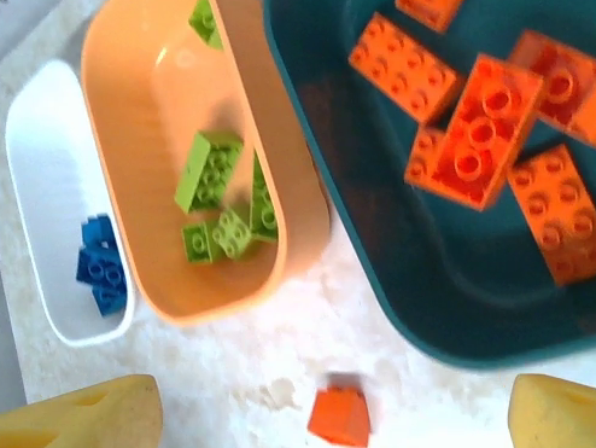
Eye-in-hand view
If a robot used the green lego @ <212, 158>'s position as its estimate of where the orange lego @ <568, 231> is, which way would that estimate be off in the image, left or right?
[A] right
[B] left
[B]
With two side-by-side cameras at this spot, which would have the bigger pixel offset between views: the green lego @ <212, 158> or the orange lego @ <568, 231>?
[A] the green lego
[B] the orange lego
[B]
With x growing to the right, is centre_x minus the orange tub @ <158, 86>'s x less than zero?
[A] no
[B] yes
[A]
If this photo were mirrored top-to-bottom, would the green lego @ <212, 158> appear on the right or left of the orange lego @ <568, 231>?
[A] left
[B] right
[A]
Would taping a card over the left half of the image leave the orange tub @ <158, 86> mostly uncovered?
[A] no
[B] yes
[A]
